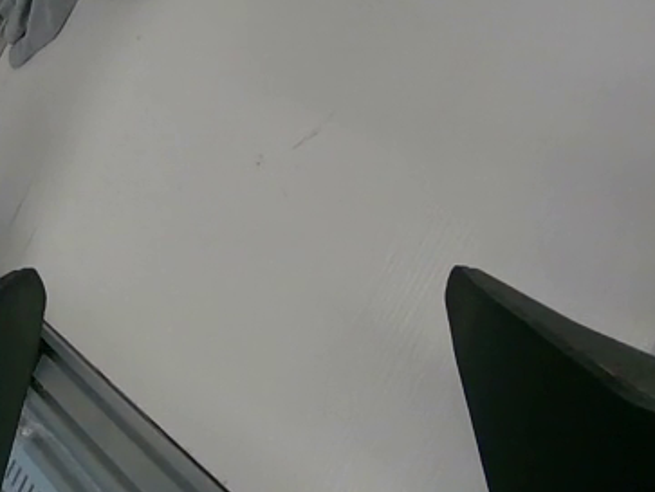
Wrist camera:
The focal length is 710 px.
From the look of it, pixel <369, 348> is 433 millimetres from the camera.
Of pixel <168, 278> and pixel <426, 359>, the shallower in depth is pixel <426, 359>.
Measured from the camera, pixel <374, 139> is 470 millimetres away.
Comparing how far pixel <65, 132> and pixel <619, 51> are from the camera, the farther is pixel <65, 132>.
From the look of it, pixel <110, 209> is 587 millimetres from the camera.
